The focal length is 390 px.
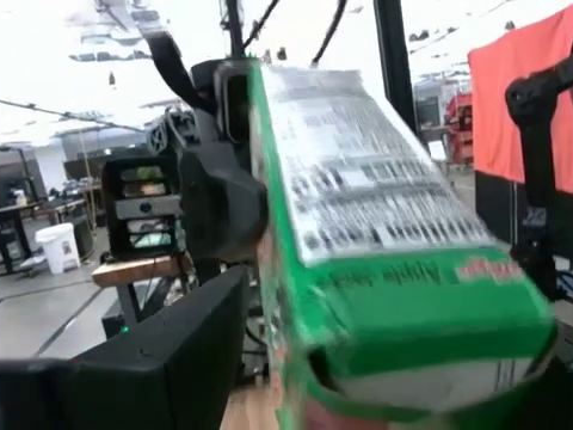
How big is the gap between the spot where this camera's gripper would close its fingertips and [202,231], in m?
0.111

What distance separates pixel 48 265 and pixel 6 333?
1.946m

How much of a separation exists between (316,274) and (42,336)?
12.466ft

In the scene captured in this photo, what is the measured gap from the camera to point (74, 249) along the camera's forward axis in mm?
5034

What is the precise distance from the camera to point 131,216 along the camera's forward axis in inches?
8.49

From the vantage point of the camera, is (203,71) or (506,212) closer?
(203,71)

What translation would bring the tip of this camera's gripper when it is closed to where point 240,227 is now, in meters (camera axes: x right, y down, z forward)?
(-0.035, -0.015, 0.051)

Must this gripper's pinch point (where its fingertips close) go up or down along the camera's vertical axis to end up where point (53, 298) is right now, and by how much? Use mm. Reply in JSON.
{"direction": "down", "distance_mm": 841}

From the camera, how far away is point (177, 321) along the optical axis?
0.071 m

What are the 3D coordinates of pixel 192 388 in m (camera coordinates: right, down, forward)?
(-0.016, 0.030, 0.067)

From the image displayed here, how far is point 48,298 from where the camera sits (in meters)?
4.150

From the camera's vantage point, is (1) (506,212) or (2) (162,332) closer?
(2) (162,332)

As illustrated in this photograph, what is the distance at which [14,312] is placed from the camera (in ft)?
12.631

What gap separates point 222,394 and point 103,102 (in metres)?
5.733

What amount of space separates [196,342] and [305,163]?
4.1 centimetres

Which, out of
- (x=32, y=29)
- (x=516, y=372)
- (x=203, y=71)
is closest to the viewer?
(x=516, y=372)

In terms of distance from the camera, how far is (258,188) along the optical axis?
5.69 inches

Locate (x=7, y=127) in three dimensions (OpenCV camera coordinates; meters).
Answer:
(-3.441, -1.085, 4.963)

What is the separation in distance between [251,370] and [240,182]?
0.549 meters

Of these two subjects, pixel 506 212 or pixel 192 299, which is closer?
pixel 192 299

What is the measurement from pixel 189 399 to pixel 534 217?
2.534ft

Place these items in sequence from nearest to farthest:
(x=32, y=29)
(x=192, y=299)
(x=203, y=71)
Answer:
1. (x=192, y=299)
2. (x=203, y=71)
3. (x=32, y=29)

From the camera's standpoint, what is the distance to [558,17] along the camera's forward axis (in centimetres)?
261.1

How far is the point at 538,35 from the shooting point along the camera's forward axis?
2.767 metres

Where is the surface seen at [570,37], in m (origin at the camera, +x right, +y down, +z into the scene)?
(1.988, -1.245, 2.578)

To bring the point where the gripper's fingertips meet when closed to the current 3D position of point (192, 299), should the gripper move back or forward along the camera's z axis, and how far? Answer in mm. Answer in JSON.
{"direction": "back", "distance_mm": 27}

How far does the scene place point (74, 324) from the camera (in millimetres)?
3317
